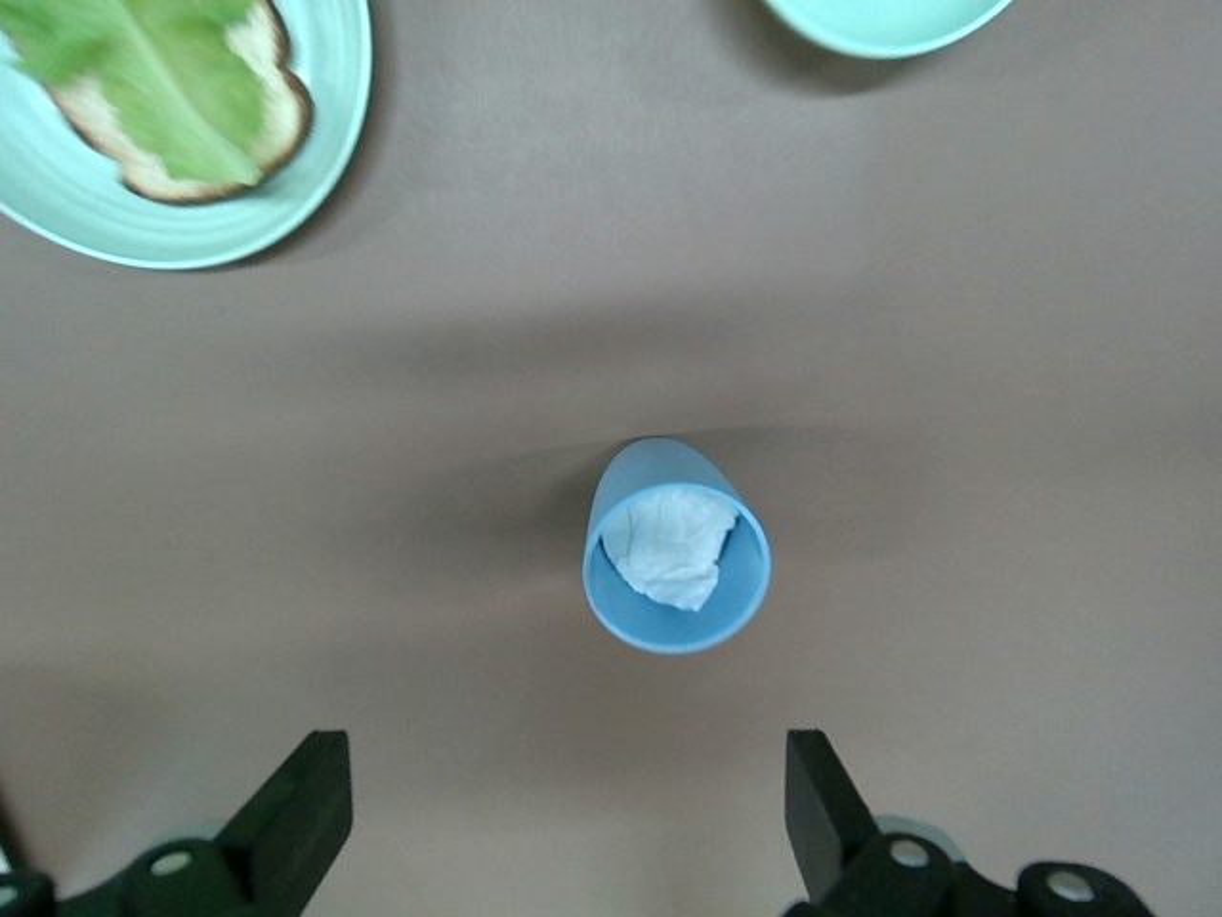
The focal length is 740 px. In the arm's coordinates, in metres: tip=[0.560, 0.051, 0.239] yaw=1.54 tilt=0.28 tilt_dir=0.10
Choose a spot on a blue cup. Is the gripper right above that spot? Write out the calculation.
Blue cup: pixel (652, 467)
Where the gripper would land: (577, 419)
Offset right in the image ≈ 0.034 m
Offset up in the image ≈ -0.003 m
Image right, in the arm's axes = (cos(yaw), sin(yaw)) = (cos(1.54), sin(1.54)) = (0.031, 1.000)
Image up, in the arm's axes = (-sin(yaw), cos(yaw)) = (-1.000, 0.031)
Move = offset right × image right + offset up × image up = 0.034 × (0.031, 1.000) + (-0.003) × (-1.000, 0.031) = (0.004, 0.034) m
Goal = tip + move = (0.560, 0.051) + (0.004, 0.034) = (0.564, 0.085) m
Length of the move = √(0.004² + 0.034²) = 0.034 m
Lined up (within 0.02 m)? 0.034 ≥ 0.02, so no
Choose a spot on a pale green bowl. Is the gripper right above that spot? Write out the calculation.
Pale green bowl: pixel (863, 39)
Where the gripper would land: (577, 419)
Offset right in the image ≈ 0.127 m
Offset up in the image ≈ 0.172 m
Image right, in the arm's axes = (cos(yaw), sin(yaw)) = (cos(1.54), sin(1.54)) = (0.031, 1.000)
Image up, in the arm's axes = (-sin(yaw), cos(yaw)) = (-1.000, 0.031)
Move = offset right × image right + offset up × image up = 0.127 × (0.031, 1.000) + 0.172 × (-1.000, 0.031) = (-0.168, 0.132) m
Goal = tip + move = (0.560, 0.051) + (-0.168, 0.132) = (0.392, 0.183) m
Length of the move = √((-0.168)² + 0.132²) = 0.214 m
Lined up (within 0.02 m)? 0.214 ≥ 0.02, so no
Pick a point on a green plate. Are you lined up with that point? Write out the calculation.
Green plate: pixel (62, 190)
Where the gripper would land: (577, 419)
Offset right in the image ≈ -0.228 m
Offset up in the image ≈ 0.121 m
Image right, in the arm's axes = (cos(yaw), sin(yaw)) = (cos(1.54), sin(1.54)) = (0.031, 1.000)
Image up, in the arm's axes = (-sin(yaw), cos(yaw)) = (-1.000, 0.031)
Move = offset right × image right + offset up × image up = -0.228 × (0.031, 1.000) + 0.121 × (-1.000, 0.031) = (-0.128, -0.224) m
Goal = tip + move = (0.560, 0.051) + (-0.128, -0.224) = (0.432, -0.173) m
Length of the move = √((-0.128)² + (-0.224)²) = 0.258 m
Lined up (within 0.02 m)? 0.258 ≥ 0.02, so no
